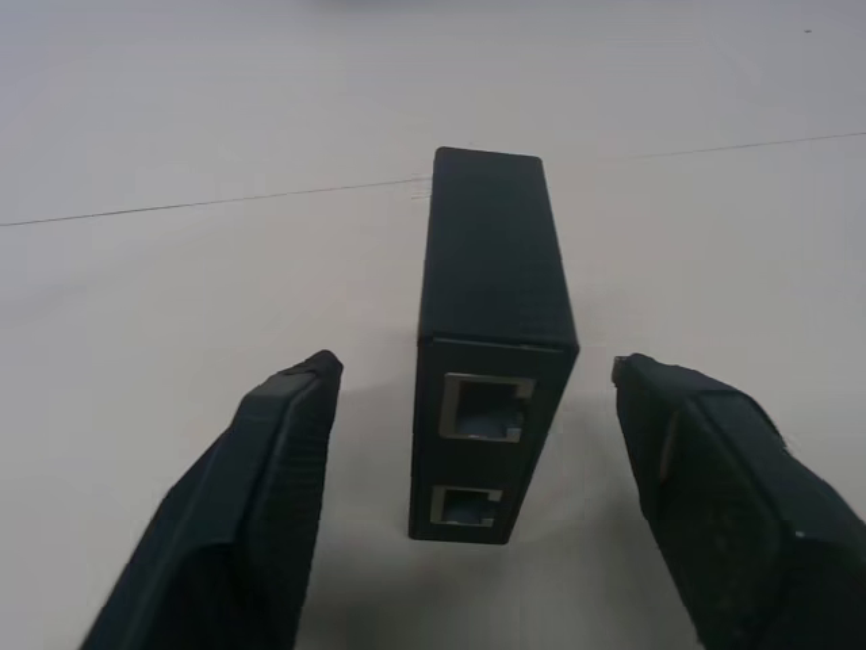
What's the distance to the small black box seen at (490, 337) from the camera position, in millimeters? 66 millimeters
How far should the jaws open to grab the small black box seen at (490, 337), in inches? 0.8 inches
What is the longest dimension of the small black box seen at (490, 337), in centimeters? 7.1 centimeters
